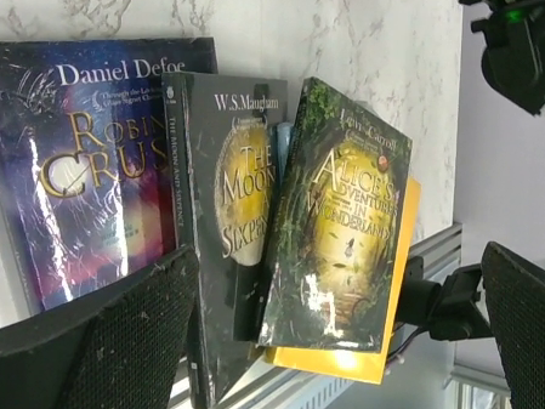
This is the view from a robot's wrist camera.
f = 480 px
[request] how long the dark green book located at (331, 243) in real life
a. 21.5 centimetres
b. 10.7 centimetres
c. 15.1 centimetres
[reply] a
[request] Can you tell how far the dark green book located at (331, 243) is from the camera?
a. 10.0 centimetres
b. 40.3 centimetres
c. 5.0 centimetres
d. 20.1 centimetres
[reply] b
